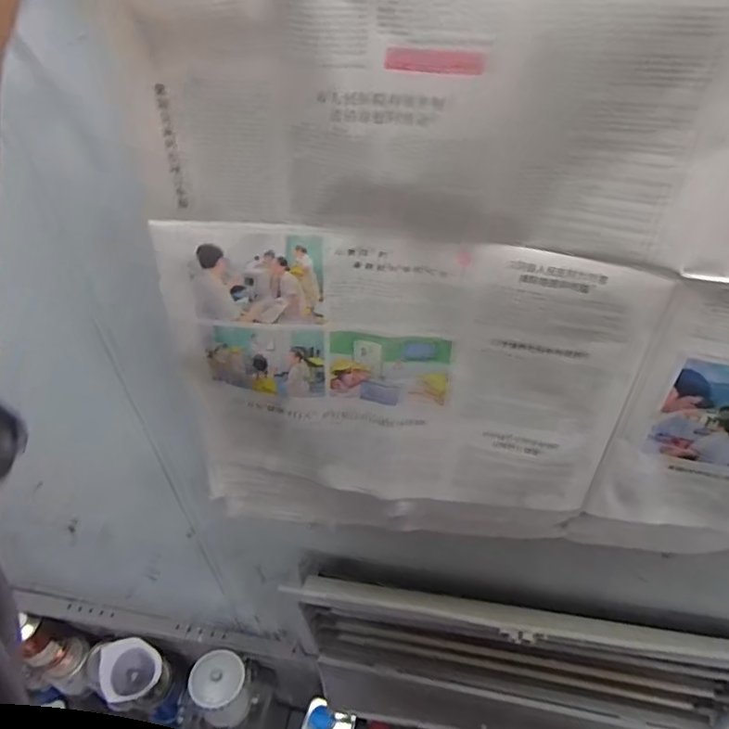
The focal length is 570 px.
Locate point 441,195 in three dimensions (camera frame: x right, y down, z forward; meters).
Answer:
(0.053, -0.117, 0.392)

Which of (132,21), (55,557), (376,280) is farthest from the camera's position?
(55,557)

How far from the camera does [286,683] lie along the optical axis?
1466mm

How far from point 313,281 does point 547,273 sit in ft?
0.588

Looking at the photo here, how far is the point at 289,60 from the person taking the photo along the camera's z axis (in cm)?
36.3

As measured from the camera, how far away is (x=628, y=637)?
0.834 metres

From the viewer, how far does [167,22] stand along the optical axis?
33.9cm

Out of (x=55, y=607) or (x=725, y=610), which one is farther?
(x=55, y=607)

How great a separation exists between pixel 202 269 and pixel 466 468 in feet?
0.981

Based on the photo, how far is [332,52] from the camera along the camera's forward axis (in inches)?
13.81

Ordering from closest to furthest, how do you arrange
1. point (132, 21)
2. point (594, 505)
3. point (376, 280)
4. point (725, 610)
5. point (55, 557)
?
point (132, 21) → point (376, 280) → point (594, 505) → point (725, 610) → point (55, 557)

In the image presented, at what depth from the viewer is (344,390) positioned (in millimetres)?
514

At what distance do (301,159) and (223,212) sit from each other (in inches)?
2.96

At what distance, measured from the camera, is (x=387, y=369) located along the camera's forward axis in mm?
493

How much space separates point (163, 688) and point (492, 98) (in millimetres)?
1426

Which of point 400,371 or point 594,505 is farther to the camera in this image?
point 594,505

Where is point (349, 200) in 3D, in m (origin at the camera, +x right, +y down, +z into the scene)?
(-0.011, -0.120, 0.416)

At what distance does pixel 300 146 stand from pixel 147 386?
0.387 metres

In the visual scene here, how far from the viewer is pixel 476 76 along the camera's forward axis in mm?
339

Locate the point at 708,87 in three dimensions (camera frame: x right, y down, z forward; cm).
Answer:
(19.3, -15.6, 31.8)

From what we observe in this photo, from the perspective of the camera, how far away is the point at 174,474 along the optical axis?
0.788 meters

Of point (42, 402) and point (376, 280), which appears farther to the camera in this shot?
point (42, 402)

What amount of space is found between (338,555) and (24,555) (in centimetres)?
73.2
